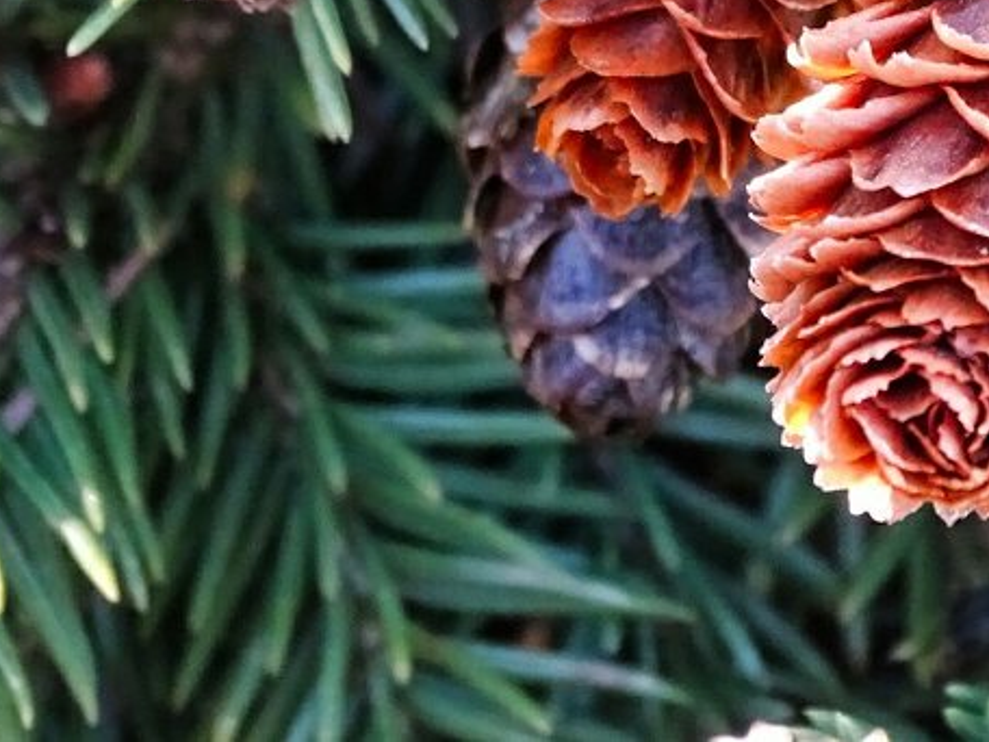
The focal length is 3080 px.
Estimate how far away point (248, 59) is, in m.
0.236
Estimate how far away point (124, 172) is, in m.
0.230
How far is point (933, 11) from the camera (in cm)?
18.1
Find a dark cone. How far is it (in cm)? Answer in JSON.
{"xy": [595, 265], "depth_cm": 21.2}
